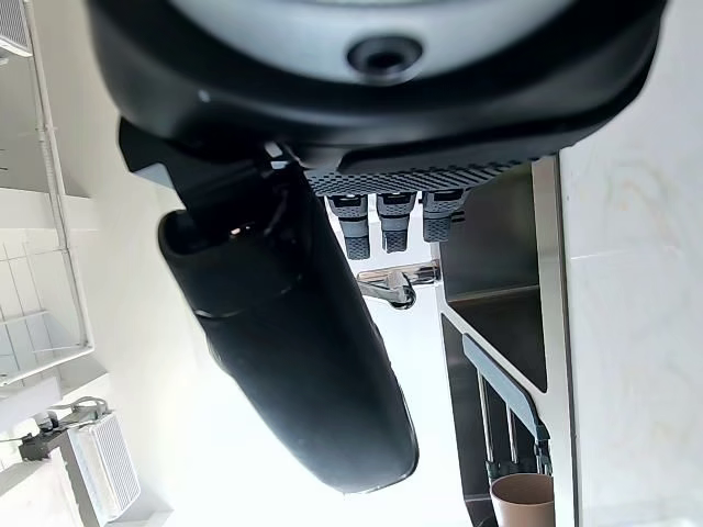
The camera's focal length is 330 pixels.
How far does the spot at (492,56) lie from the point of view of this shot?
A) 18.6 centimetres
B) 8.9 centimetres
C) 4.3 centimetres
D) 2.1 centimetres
C) 4.3 centimetres
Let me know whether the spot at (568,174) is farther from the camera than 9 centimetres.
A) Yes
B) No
A) Yes
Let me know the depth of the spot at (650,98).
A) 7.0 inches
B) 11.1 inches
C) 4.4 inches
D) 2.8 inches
C) 4.4 inches
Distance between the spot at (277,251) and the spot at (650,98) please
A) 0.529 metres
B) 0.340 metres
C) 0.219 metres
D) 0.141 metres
D) 0.141 metres
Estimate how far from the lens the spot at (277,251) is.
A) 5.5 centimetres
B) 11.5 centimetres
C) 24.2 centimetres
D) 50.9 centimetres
A) 5.5 centimetres
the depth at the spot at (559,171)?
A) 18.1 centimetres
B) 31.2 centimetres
A) 18.1 centimetres
